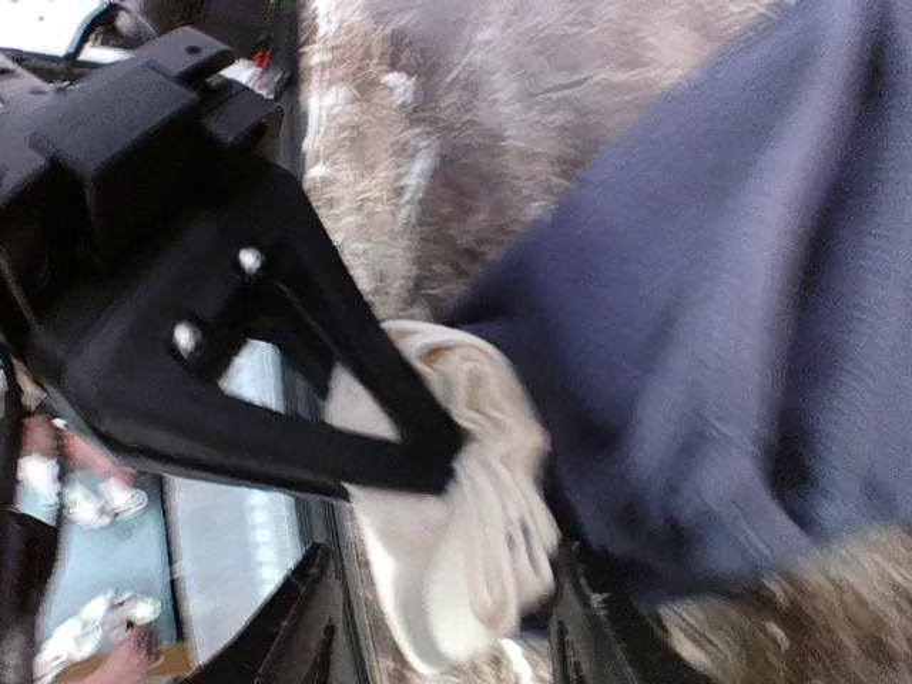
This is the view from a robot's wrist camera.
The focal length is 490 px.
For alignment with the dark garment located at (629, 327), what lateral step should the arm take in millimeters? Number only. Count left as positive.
-35

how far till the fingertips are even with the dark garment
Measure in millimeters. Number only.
19

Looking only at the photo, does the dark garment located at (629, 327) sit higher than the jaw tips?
yes

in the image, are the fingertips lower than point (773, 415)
yes

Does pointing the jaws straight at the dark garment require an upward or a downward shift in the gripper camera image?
up

